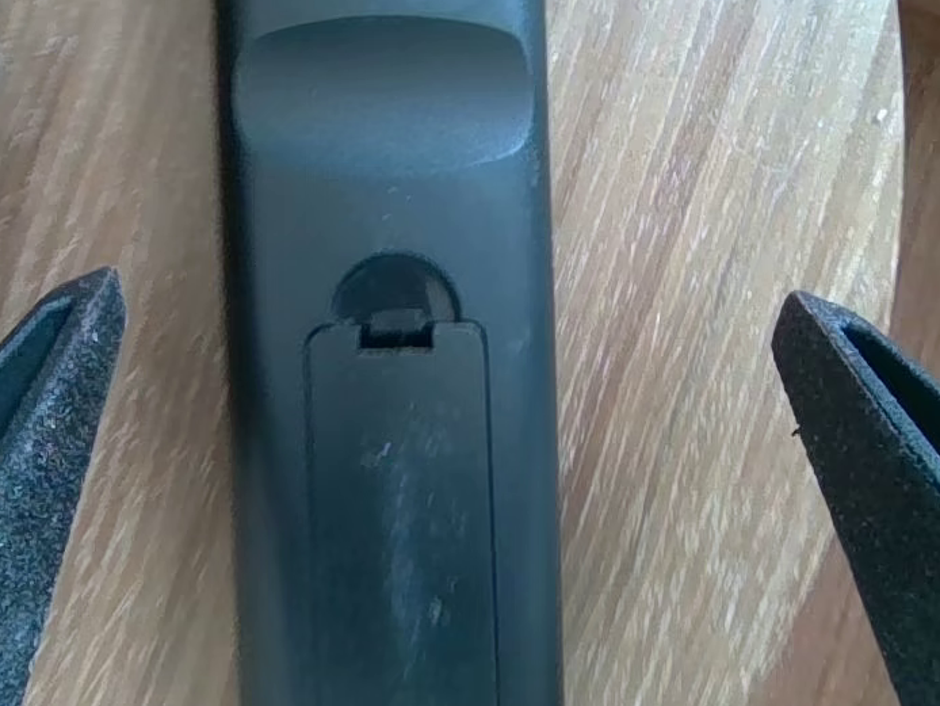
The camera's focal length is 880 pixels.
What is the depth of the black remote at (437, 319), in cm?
11.9
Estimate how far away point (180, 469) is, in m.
0.146
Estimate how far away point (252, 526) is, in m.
0.120
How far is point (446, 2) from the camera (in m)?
0.115
